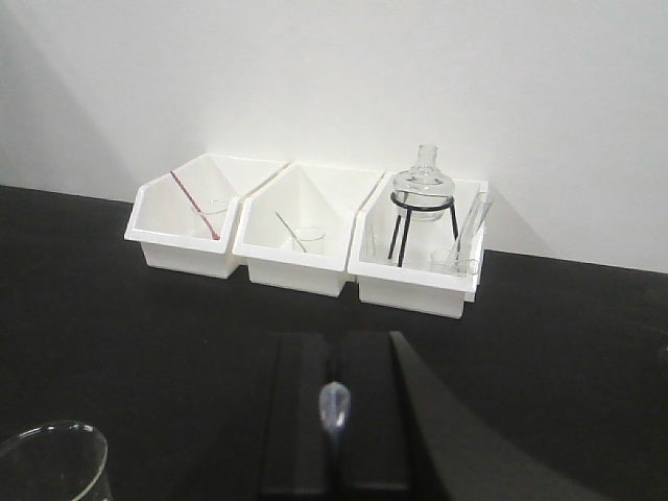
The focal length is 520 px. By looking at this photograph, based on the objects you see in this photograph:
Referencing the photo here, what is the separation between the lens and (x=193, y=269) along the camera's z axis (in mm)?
716

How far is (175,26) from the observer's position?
2.625 ft

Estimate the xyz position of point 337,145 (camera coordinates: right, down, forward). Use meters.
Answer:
(0.006, -0.140, 0.804)

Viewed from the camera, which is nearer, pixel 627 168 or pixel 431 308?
pixel 431 308

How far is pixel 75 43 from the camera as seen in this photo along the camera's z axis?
2.829 ft

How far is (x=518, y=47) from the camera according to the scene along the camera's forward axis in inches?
26.68

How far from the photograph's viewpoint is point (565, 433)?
0.469 metres

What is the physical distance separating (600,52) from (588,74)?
2.9 centimetres

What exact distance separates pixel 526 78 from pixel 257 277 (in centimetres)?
44.8

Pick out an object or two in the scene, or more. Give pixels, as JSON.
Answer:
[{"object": "large empty beaker", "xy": [47, 459]}, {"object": "transparent chemical", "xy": [473, 223]}]

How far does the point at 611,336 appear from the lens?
0.602 meters

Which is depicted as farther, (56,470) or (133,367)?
(133,367)

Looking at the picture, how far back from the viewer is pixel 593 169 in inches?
28.05

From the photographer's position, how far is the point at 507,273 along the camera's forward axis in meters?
0.734

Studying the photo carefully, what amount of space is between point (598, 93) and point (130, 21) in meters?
0.698

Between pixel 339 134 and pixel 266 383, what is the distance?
72.5 centimetres

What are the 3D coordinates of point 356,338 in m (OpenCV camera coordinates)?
(0.005, 0.023, 0.111)

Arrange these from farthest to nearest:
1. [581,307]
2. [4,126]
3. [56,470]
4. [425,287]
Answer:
[4,126] → [581,307] → [425,287] → [56,470]
